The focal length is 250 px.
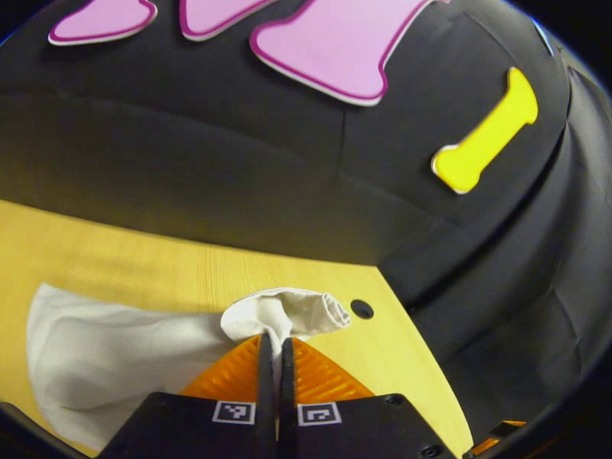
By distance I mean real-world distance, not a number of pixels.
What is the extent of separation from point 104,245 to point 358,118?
375 millimetres

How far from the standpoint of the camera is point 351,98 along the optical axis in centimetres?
19.8

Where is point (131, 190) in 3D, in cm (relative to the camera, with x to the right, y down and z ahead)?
(-18.8, -4.9, 21.1)

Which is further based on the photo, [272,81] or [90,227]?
[90,227]

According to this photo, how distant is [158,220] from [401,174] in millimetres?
308

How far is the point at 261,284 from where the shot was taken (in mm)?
354

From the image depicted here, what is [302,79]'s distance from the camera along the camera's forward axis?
17.5cm

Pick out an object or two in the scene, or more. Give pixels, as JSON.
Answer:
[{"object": "cuffs", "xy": [288, 315]}]

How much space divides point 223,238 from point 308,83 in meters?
0.240

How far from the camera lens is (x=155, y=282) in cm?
26.4

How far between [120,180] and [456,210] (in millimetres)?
492

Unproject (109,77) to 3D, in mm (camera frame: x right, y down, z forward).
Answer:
(-162, -152, 115)

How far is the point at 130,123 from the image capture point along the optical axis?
0.516ft

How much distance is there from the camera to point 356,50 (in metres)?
0.162

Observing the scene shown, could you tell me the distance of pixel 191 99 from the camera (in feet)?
0.534

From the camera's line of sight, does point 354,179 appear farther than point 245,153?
Yes

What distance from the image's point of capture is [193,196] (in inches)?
9.45

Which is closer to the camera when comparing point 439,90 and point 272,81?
point 272,81
